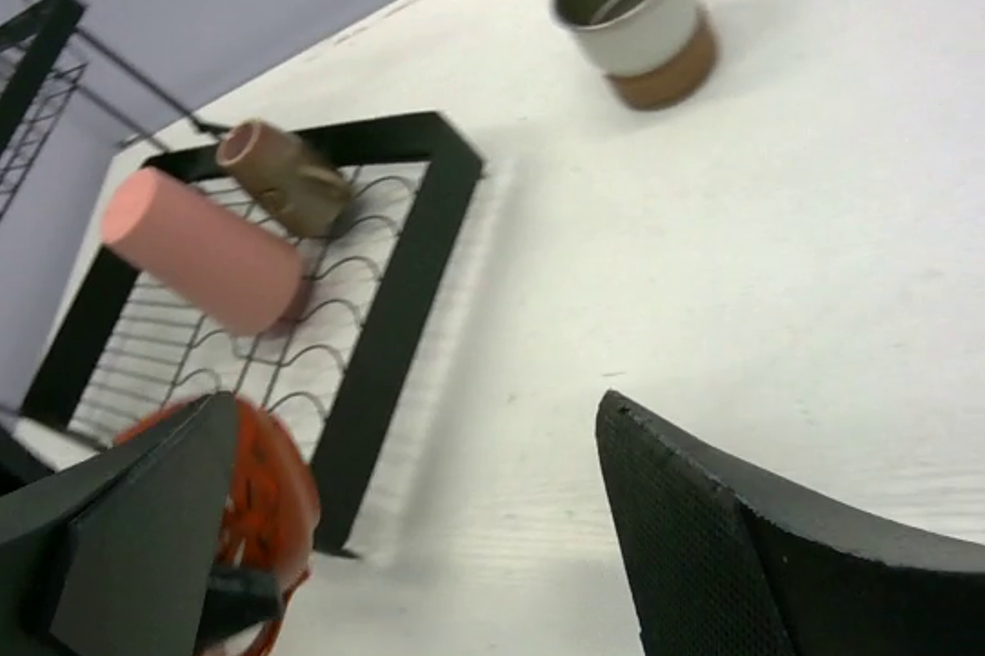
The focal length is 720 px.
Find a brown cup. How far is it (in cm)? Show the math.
Location: (271, 164)
Endpoints: (235, 129), (333, 221)
Span in pixels = √((333 - 235)² + (221 - 129)²) = 134 px
True span ≈ 9.8 cm
Depth = focal length · true span / span in pixels = 720 · 9.8 / 134 = 52.7 cm
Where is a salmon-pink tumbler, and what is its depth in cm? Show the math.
Location: (218, 260)
Endpoints: (111, 202), (292, 306)
Span in pixels = √((292 - 111)² + (306 - 202)²) = 209 px
True span ≈ 14.4 cm
Depth = focal length · true span / span in pixels = 720 · 14.4 / 209 = 49.6 cm
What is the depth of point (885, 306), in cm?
31.9
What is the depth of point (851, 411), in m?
0.309
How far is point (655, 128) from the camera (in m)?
0.440
